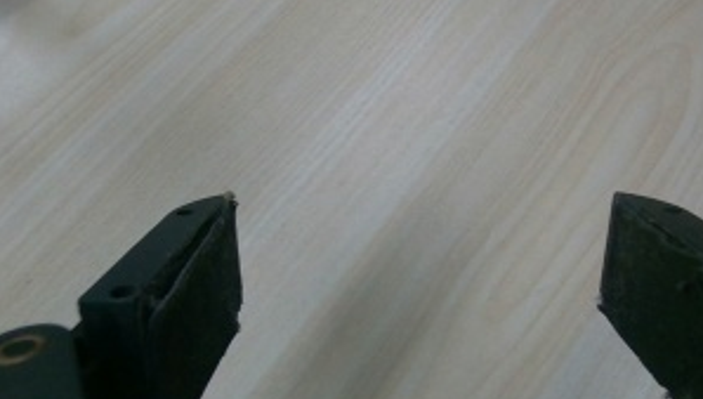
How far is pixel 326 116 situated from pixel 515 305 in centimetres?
8.7

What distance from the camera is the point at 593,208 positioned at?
16.1 centimetres

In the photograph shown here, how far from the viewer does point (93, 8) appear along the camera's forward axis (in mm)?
194

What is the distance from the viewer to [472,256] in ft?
0.521

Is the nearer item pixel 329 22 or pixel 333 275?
pixel 333 275

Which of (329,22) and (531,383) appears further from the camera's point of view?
(329,22)

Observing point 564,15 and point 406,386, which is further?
point 564,15

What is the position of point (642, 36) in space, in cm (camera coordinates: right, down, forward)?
(10.7, -6.0, 17.9)

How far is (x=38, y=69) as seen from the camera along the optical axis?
0.613ft

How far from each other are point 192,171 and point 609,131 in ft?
0.463

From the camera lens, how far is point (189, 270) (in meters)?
0.079

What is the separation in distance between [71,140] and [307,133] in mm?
80

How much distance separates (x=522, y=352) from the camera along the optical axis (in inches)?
5.87

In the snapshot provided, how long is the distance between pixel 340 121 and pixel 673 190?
4.43 inches

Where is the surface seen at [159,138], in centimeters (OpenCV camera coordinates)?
(-6.5, -2.1, 17.7)

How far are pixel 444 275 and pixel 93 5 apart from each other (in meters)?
0.162

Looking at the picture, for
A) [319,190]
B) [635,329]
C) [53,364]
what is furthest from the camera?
[319,190]

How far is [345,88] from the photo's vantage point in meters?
0.179

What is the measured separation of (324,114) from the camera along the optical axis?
17.6 cm

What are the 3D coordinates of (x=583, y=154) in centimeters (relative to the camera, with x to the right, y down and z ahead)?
(7.8, -1.5, 16.7)

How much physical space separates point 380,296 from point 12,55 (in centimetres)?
15.7

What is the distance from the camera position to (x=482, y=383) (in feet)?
0.483

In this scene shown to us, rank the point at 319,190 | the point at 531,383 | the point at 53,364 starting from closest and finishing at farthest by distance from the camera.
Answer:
the point at 53,364, the point at 531,383, the point at 319,190
